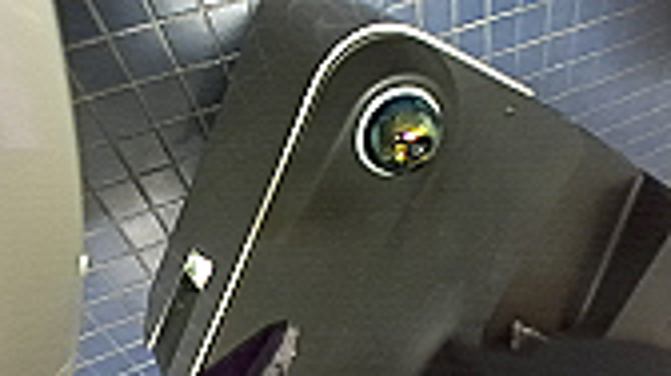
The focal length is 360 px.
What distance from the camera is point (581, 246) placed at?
0.387 m

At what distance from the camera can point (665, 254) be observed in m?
0.374

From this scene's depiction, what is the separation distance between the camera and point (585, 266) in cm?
39.9

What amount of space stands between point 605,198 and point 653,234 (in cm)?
5.9

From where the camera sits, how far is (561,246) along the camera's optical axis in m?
0.375

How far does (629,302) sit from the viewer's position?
1.249 ft

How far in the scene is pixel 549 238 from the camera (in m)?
0.366

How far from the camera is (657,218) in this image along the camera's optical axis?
378mm

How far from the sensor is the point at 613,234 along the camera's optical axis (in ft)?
1.304

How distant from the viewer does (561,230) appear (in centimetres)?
36.9

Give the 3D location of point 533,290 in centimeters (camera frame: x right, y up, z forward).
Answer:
(21.3, -9.7, 37.6)

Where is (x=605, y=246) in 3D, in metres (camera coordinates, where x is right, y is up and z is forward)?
(0.308, -0.054, 0.400)

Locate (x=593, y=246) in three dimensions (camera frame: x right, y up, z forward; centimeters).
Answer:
(29.0, -5.3, 39.4)
